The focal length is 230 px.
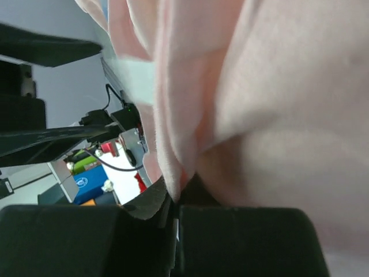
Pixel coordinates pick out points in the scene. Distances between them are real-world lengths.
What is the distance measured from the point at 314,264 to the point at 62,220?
1.37 inches

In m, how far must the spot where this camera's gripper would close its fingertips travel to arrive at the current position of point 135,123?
0.534

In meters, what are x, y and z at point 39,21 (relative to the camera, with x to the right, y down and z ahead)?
(-0.424, -0.329, 0.634)

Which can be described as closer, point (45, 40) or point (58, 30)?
point (45, 40)

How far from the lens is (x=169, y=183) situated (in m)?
0.100

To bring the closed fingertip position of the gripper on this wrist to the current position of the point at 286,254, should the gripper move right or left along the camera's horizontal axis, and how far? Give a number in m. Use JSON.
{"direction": "right", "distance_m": 0.018}

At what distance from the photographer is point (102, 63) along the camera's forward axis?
2.661ft

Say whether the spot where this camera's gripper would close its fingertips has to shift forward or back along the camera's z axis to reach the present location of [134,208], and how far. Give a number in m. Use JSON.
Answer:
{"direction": "back", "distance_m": 0.077}

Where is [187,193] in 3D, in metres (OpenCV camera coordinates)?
(-0.001, 0.022, 0.091)

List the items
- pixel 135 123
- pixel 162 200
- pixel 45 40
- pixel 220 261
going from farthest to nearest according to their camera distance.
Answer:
pixel 135 123 → pixel 45 40 → pixel 162 200 → pixel 220 261

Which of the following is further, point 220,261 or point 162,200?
point 162,200

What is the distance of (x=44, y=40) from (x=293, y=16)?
0.168 metres

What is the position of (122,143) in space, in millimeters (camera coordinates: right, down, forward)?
(-341, 34, 1169)

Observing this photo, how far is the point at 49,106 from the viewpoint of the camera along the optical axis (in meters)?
0.786

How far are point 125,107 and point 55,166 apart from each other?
678 millimetres

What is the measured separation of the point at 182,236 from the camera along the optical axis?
0.031 meters

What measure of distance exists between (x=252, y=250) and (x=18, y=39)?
20.2 cm

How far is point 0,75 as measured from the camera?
19.5 cm

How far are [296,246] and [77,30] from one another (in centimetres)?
83.2

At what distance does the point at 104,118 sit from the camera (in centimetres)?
60.2

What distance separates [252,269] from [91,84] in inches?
36.05

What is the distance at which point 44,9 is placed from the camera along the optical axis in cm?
62.6

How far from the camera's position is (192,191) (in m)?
0.093

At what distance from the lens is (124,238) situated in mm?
38

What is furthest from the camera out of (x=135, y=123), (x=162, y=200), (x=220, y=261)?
(x=135, y=123)

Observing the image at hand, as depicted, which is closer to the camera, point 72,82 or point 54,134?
point 54,134

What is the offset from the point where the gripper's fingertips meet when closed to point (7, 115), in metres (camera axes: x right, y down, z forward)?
(-0.144, -0.037, 0.035)
